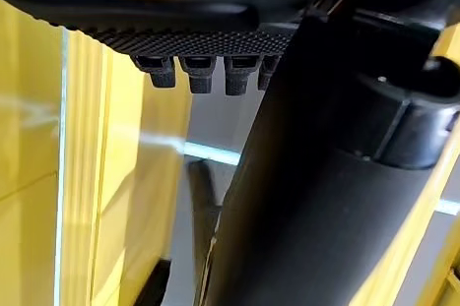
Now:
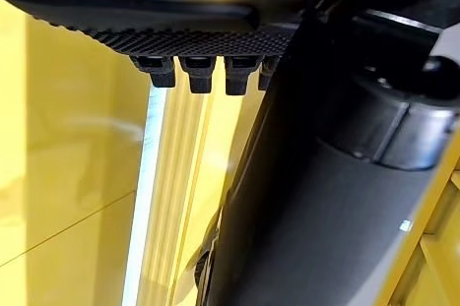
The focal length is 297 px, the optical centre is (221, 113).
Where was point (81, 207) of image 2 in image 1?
out of view
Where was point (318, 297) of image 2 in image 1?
on the gripper
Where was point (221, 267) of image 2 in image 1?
on the gripper
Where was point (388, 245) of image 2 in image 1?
on the gripper
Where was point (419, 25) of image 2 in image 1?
on the gripper
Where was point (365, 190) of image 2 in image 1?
on the gripper
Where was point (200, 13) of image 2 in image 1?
on the gripper
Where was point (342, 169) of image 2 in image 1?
on the gripper
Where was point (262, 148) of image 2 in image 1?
on the gripper
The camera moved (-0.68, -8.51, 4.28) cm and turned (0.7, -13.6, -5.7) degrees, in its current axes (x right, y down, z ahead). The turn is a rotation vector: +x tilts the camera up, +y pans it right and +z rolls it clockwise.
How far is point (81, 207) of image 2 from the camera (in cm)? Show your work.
Same point in image 1: out of view, so can't triangulate
Estimated depth ≈ 67.7 cm
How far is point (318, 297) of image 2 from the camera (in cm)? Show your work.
Same point in image 1: it moves with the camera, so can't triangulate
Estimated depth ≈ 7.5 cm
